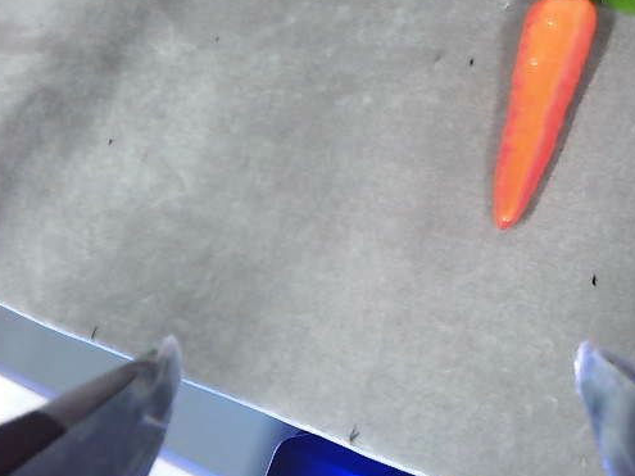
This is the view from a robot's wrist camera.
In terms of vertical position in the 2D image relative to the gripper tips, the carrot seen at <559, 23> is further up.
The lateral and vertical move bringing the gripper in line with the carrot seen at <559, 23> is 10.0 centimetres to the right and 7.1 centimetres up.
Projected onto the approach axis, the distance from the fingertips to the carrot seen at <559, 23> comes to 23.4 centimetres.
